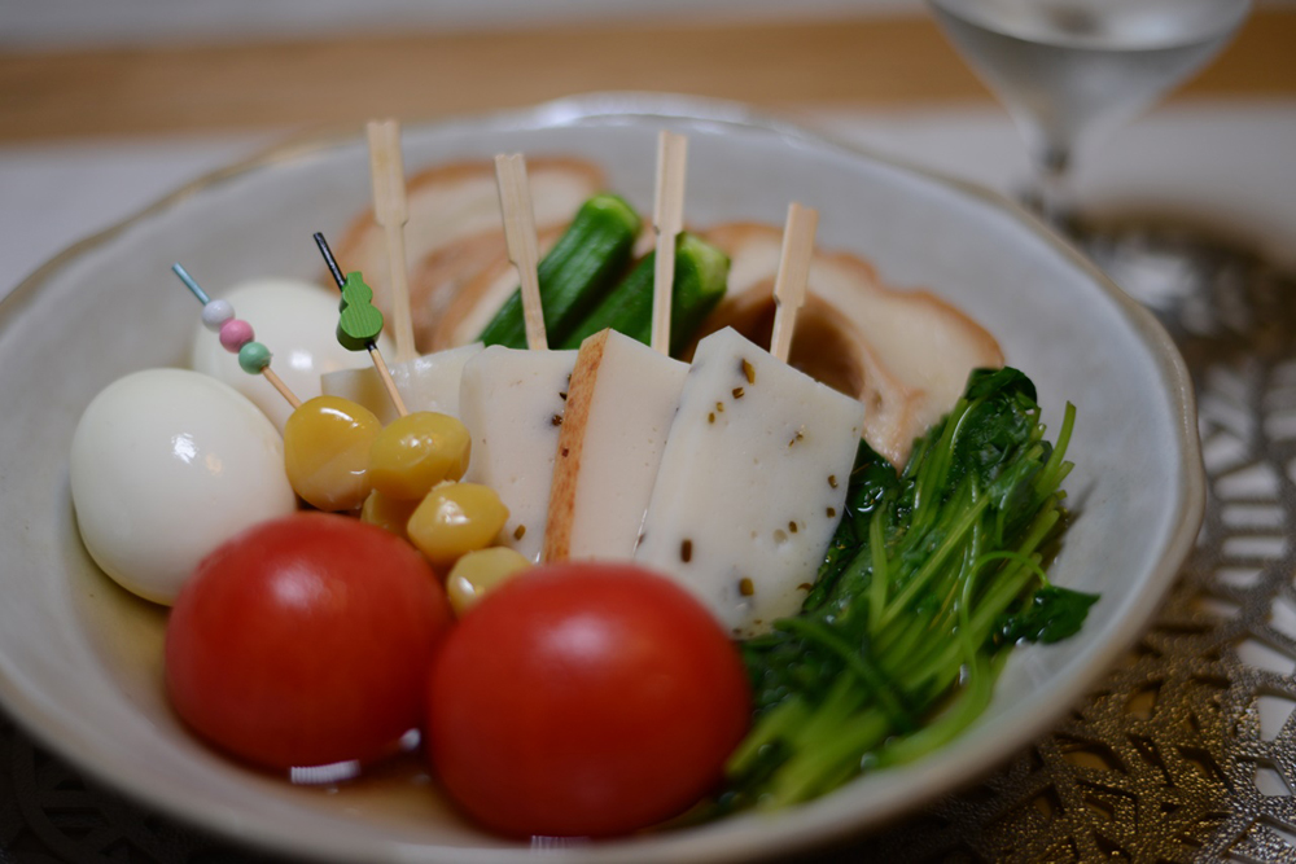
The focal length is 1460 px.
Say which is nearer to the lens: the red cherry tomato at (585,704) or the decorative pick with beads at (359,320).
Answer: The red cherry tomato is nearer the lens.
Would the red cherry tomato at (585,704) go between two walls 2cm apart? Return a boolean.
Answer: false
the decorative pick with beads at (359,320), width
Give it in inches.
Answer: Approximately 0.4in.
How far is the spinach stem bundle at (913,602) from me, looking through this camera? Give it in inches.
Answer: Estimated at 10.2in.
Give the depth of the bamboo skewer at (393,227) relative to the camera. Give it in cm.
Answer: Its depth is about 31.4cm.
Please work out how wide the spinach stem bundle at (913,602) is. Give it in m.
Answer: It measures about 0.037m.
